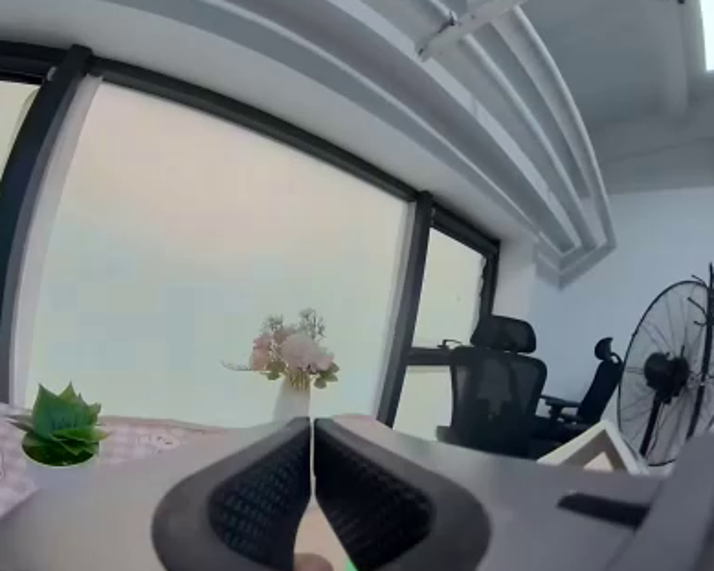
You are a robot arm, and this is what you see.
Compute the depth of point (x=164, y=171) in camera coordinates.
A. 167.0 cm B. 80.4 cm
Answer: B
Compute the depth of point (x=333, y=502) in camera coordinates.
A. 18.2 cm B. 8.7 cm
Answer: B
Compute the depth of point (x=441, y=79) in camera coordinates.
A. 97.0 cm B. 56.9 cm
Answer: A
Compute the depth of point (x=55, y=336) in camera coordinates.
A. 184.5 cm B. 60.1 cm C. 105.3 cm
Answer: B
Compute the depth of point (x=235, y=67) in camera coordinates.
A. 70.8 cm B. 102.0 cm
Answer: A
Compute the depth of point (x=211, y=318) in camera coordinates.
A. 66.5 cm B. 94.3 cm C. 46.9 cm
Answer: B
